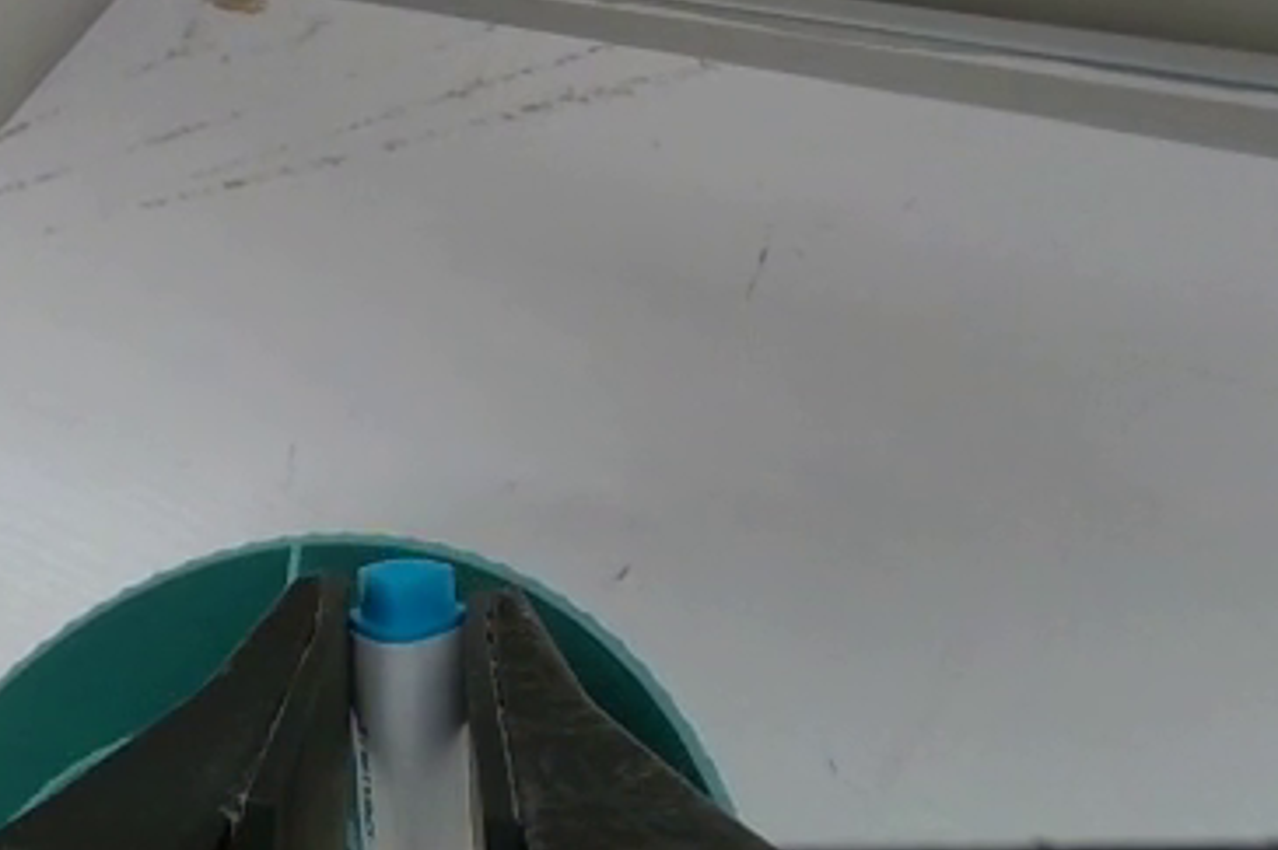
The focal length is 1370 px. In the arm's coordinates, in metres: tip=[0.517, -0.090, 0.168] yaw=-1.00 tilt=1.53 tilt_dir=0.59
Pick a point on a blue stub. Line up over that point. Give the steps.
Blue stub: at (404, 599)
Going straight down, the gripper lands at: (411, 613)
Error right in the image ≈ 0.002 m
Error up in the image ≈ -0.004 m
Image right, in the arm's axes = (cos(yaw), sin(yaw)) = (cos(-1.00), sin(-1.00)) = (0.540, -0.841)
Image up, in the arm's axes = (-sin(yaw), cos(yaw)) = (0.841, 0.540)
Move = error right × image right + error up × image up = 0.002 × (0.540, -0.841) + (-0.004) × (0.841, 0.540) = (-0.002, -0.004) m
Target = tip + move = (0.517, -0.090) + (-0.002, -0.004) = (0.515, -0.094) m
Distance to move = √((-0.002)² + (-0.004)²) = 0.004 m
Lined up before the move (within 0.02 m)? 0.004 < 0.02, so yes
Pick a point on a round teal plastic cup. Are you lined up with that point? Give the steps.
Round teal plastic cup: at (131, 655)
Going straight down, the gripper lands at: (411, 613)
Error right in the image ≈ -0.071 m
Error up in the image ≈ 0.036 m (measured parallel to the ground, though from here the point appears below the landing spot)
Image right, in the arm's axes = (cos(yaw), sin(yaw)) = (cos(-1.00), sin(-1.00)) = (0.540, -0.841)
Image up, in the arm's axes = (-sin(yaw), cos(yaw)) = (0.841, 0.540)
Move = error right × image right + error up × image up = -0.071 × (0.540, -0.841) + 0.036 × (0.841, 0.540) = (-0.008, 0.079) m
Target = tip + move = (0.517, -0.090) + (-0.008, 0.079) = (0.509, -0.011) m
Distance to move = √((-0.008)² + 0.079²) = 0.079 m
Lined up (within 0.02 m)? 0.079 ≥ 0.02, so no
